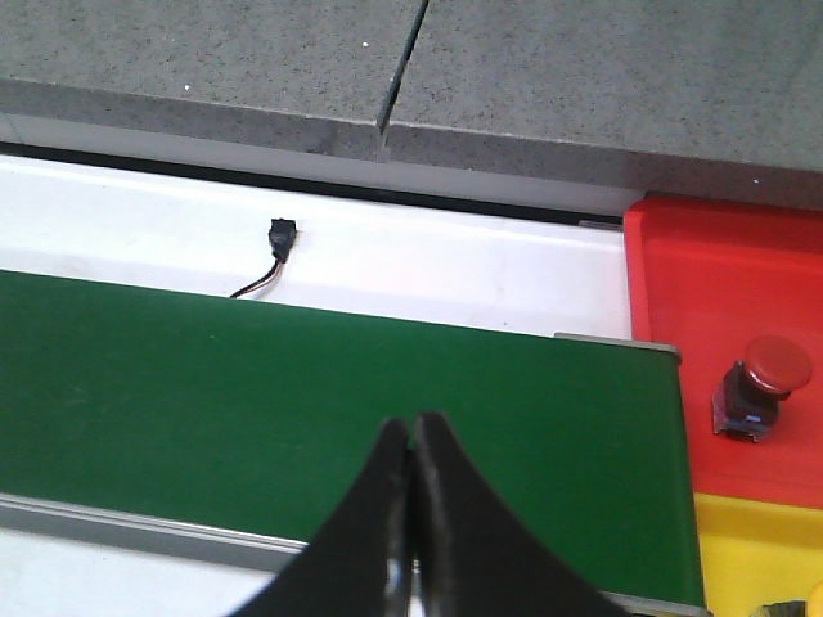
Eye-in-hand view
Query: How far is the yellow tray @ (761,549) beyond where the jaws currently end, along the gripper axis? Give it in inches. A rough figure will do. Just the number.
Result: 8
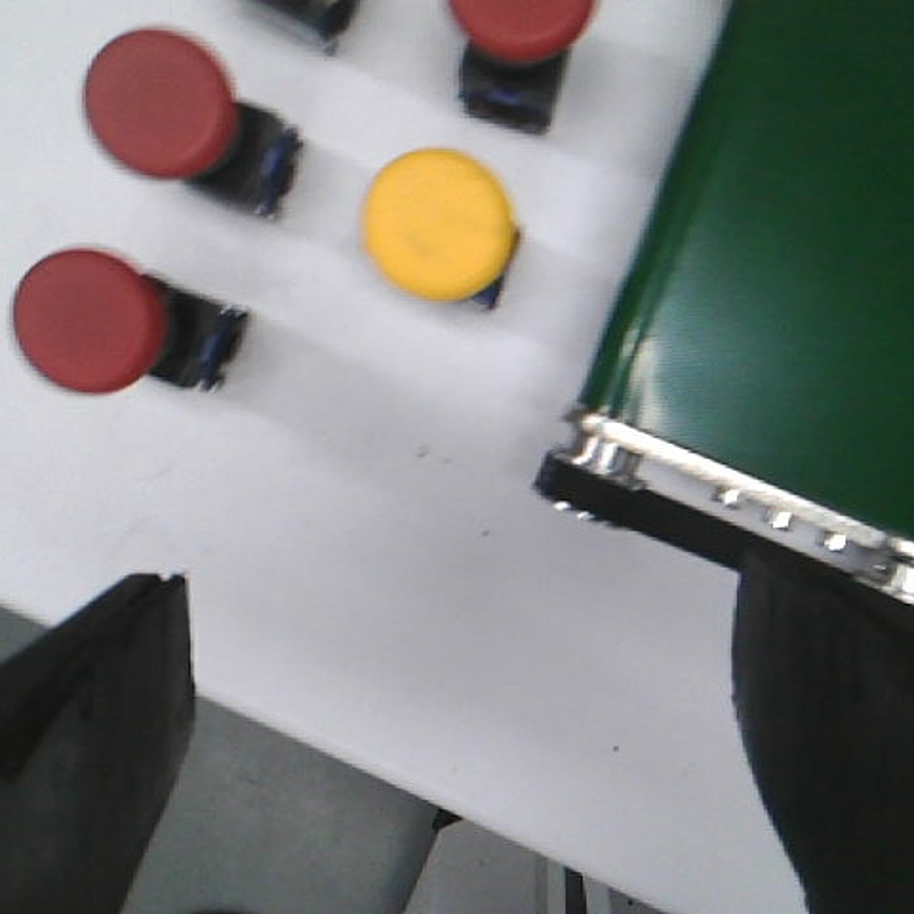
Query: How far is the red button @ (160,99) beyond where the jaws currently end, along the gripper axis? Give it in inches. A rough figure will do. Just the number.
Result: 6
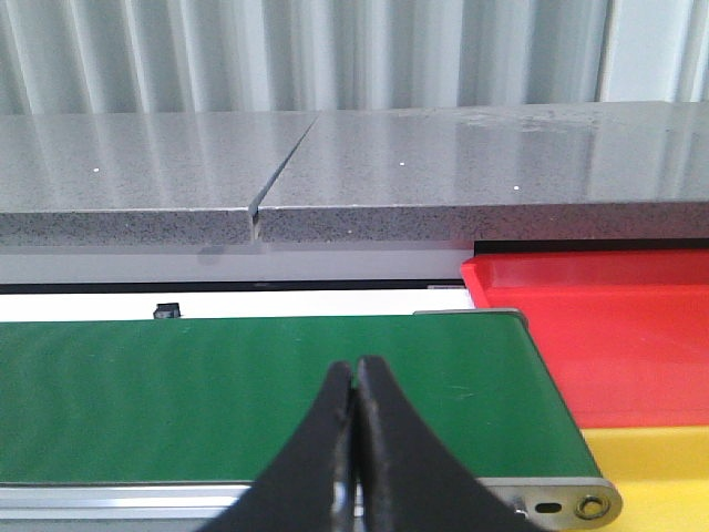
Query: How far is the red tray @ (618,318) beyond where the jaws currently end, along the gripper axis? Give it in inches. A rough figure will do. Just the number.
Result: 13
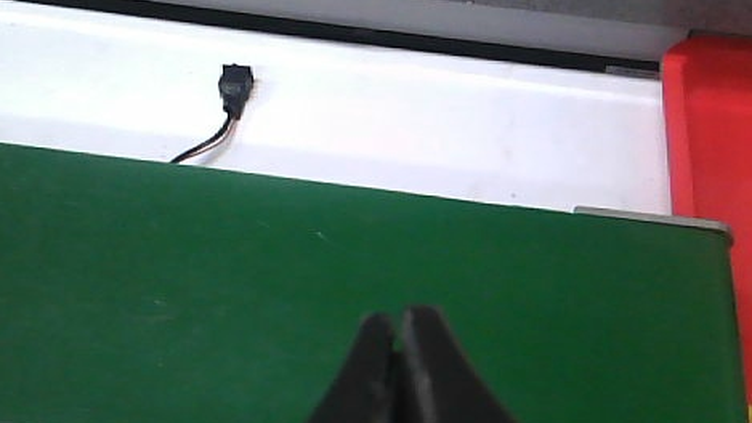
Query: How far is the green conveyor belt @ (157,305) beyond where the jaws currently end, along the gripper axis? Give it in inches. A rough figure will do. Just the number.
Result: 9
